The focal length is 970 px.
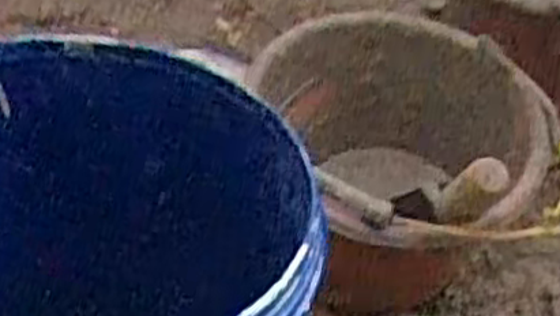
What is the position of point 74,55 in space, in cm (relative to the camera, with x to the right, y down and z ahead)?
(-14.1, -7.0, 66.9)

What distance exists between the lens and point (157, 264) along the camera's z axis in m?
0.683

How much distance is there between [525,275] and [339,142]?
244mm

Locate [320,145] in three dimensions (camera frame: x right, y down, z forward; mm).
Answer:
(44, -14, 1056)

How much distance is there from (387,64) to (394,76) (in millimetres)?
31

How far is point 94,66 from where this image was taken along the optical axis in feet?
2.174

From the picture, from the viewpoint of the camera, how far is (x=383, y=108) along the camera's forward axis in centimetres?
99.4

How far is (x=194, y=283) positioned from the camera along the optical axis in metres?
0.691

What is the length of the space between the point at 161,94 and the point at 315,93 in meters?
0.347

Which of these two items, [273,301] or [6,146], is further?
[6,146]

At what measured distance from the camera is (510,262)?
955mm

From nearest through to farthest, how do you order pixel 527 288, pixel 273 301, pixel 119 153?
pixel 273 301
pixel 119 153
pixel 527 288

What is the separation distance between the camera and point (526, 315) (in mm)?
920

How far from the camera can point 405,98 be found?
3.238ft

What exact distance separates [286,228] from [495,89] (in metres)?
0.414

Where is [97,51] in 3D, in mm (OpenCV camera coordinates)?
(-124, -72, 662)

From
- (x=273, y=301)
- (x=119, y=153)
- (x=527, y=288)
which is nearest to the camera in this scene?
(x=273, y=301)

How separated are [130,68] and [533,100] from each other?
38.3cm

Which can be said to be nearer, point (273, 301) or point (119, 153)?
point (273, 301)

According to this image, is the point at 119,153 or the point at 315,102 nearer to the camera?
the point at 119,153

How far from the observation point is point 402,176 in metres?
1.033

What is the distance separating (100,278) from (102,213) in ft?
0.182

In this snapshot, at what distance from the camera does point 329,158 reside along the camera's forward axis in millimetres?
1039
